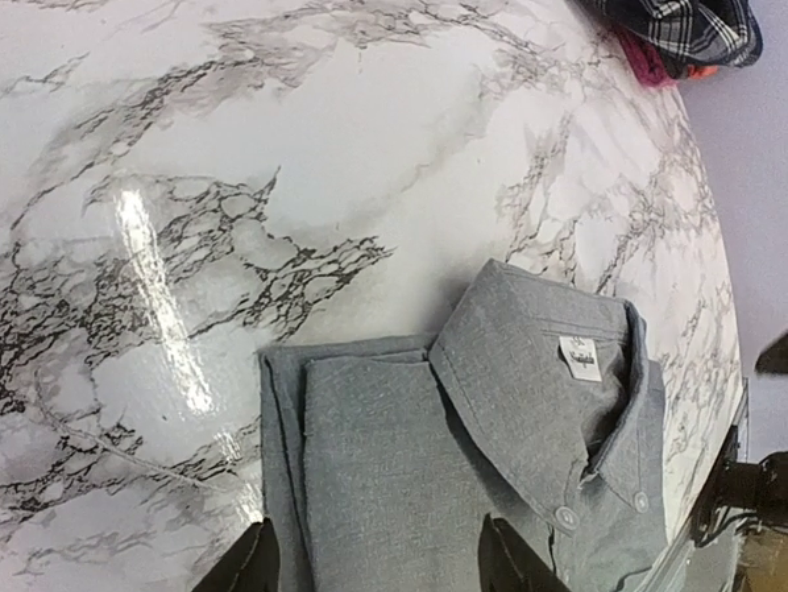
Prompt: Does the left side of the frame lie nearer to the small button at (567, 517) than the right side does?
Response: No

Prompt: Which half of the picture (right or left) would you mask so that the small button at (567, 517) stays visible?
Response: Left

